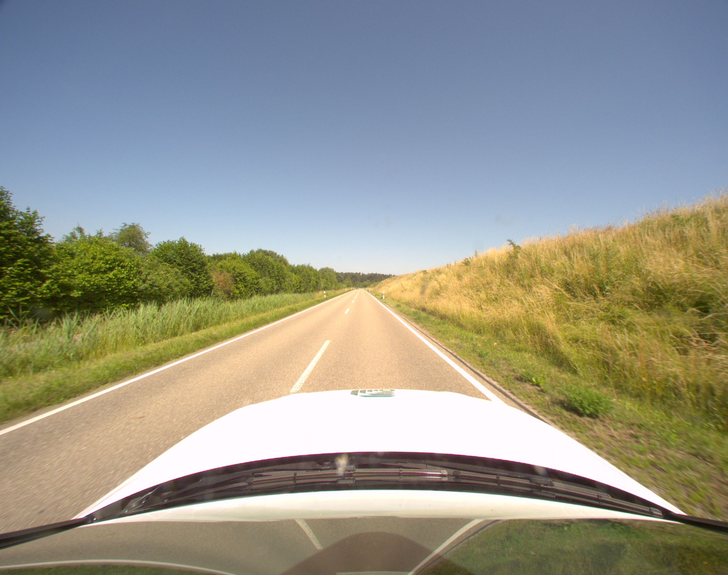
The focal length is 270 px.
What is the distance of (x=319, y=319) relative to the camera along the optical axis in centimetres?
1303

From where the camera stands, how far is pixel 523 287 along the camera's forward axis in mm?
12171

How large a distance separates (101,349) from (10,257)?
639 centimetres

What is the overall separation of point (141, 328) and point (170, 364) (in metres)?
3.58

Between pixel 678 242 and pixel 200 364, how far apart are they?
1220cm

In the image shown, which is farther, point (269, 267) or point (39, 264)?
point (269, 267)

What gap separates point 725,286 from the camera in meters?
4.94

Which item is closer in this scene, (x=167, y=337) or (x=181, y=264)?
(x=167, y=337)

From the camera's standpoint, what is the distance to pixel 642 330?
4.82 m

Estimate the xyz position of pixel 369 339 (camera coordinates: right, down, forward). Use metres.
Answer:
(0.02, 1.56, 7.96)

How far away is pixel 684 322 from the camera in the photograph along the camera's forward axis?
15.0 feet

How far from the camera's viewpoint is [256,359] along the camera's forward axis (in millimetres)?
5902

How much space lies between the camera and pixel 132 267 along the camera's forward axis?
1444 centimetres

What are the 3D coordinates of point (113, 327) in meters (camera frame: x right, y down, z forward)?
(-7.61, 1.23, 8.12)

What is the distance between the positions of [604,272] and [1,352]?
1382 centimetres

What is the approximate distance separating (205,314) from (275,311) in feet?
20.5

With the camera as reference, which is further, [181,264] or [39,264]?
[181,264]

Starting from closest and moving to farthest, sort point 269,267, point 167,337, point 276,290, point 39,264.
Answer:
point 167,337 < point 39,264 < point 269,267 < point 276,290

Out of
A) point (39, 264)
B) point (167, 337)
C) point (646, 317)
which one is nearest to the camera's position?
point (646, 317)

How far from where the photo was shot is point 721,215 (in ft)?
24.7

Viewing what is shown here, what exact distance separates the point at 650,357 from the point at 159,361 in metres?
8.54

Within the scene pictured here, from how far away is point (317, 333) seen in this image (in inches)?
358

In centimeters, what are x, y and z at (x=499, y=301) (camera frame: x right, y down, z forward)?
(482, 56, 1006)
